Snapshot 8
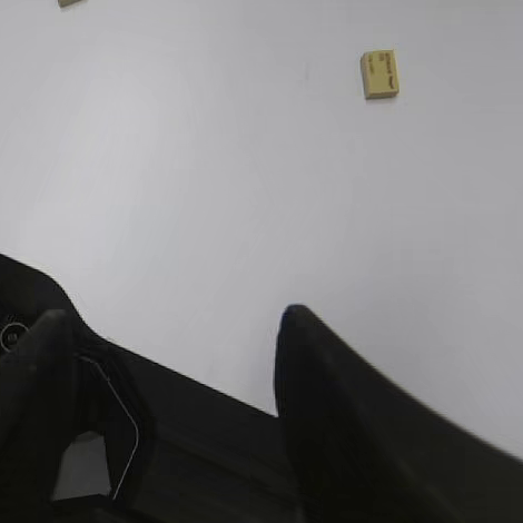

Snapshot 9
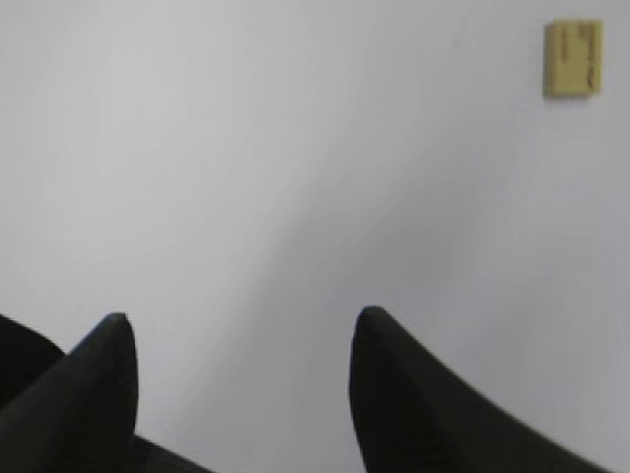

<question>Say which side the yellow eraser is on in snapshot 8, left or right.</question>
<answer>right</answer>
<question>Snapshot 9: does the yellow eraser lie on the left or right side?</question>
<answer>right</answer>
